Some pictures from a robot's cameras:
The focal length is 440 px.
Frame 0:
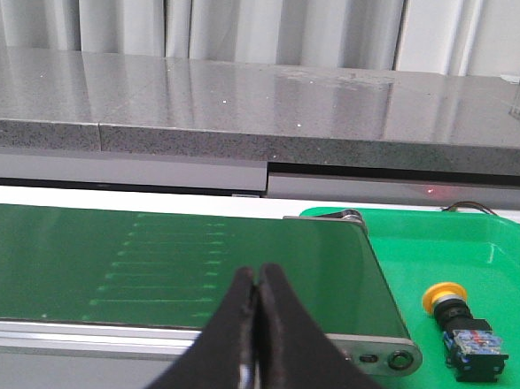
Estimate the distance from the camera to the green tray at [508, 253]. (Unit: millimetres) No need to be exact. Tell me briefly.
Roughly 499 millimeters.
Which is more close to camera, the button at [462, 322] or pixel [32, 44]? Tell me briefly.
The button at [462, 322], by the look of it.
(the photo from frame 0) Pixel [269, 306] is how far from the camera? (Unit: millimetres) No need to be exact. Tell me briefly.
Roughly 91 millimeters.
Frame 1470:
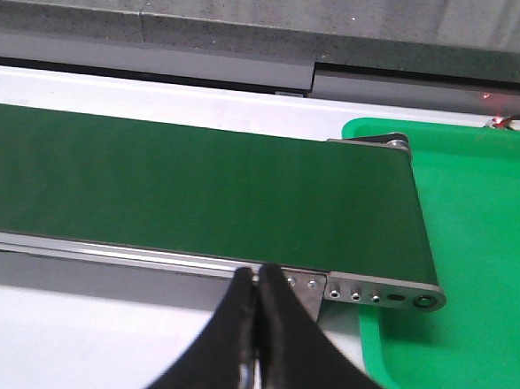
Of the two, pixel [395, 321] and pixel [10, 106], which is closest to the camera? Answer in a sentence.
That's pixel [395, 321].
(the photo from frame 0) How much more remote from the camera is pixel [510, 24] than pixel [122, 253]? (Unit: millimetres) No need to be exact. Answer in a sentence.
I'd say 731 millimeters.
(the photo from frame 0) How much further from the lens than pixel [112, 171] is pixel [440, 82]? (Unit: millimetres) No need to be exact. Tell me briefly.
416 millimeters behind.
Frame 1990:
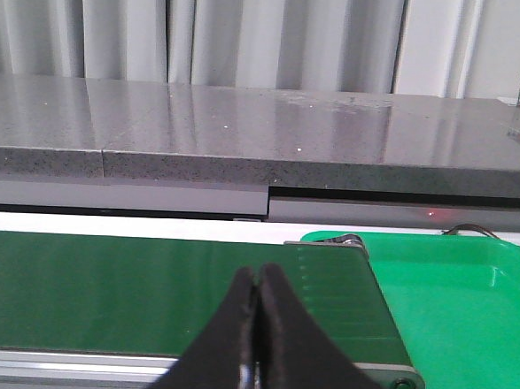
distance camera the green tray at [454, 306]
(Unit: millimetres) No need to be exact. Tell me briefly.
Looks like 453 millimeters.
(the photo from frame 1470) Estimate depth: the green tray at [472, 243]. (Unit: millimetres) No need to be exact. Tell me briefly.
421 millimeters, roughly.
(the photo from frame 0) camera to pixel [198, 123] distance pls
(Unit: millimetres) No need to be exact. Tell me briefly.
About 587 millimeters.
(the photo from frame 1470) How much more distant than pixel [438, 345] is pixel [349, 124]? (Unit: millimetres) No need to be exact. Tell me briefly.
151 millimeters behind.
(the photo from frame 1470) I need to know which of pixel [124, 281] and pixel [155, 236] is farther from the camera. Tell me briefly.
Farther: pixel [124, 281]
